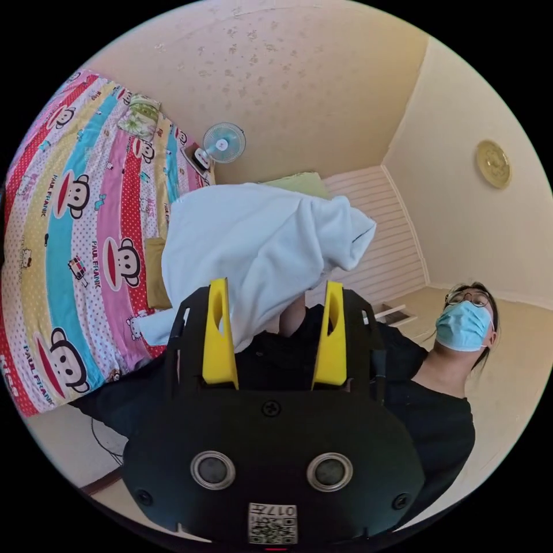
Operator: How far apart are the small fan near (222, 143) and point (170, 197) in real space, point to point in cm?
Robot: roughly 70 cm
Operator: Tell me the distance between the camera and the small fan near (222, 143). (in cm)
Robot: roughly 100 cm
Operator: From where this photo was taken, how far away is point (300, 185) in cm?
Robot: roughly 207 cm
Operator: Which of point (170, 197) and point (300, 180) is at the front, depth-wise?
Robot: point (170, 197)
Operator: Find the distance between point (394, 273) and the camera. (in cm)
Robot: roughly 219 cm
